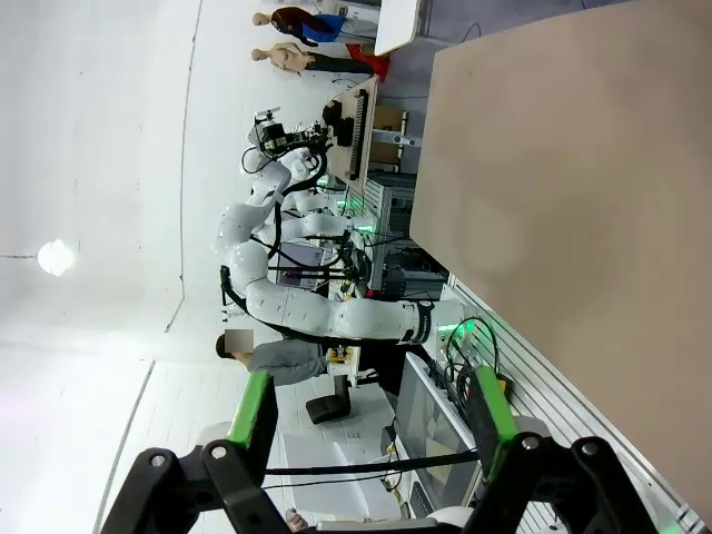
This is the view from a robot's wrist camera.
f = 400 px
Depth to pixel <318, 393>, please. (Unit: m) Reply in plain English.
3.39 meters.

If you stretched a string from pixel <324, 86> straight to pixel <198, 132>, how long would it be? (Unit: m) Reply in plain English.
My estimate is 1.75 meters.

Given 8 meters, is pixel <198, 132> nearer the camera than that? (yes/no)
yes

